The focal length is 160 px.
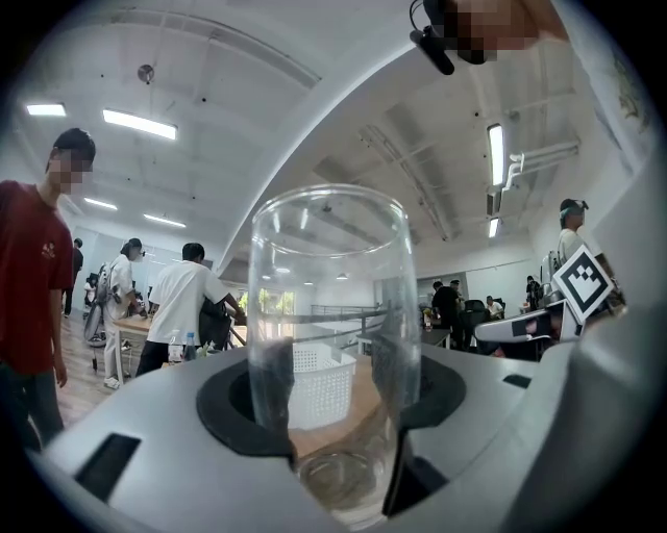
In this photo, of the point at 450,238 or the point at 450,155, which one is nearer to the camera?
the point at 450,155

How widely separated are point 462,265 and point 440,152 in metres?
4.176

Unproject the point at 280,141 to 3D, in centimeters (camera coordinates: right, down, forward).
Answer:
(-82.0, -202.1, 213.0)

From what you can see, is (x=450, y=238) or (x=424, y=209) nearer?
(x=424, y=209)

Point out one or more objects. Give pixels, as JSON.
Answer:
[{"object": "cup", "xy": [335, 311]}]

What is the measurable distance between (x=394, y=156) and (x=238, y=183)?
318.3 centimetres

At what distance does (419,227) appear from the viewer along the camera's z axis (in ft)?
15.282

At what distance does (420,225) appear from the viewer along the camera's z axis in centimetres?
450.7

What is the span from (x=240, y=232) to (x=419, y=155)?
309.9 centimetres

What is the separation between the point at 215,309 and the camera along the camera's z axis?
1011 millimetres

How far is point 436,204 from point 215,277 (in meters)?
4.391

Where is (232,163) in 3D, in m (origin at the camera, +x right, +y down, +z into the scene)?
(-1.895, -1.938, 2.450)

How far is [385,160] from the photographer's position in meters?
2.160

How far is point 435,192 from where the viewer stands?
2.865m

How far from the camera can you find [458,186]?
8.482ft

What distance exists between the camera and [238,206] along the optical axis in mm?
3753

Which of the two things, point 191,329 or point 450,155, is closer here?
point 191,329

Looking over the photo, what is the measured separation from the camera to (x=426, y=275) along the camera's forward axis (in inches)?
207.58
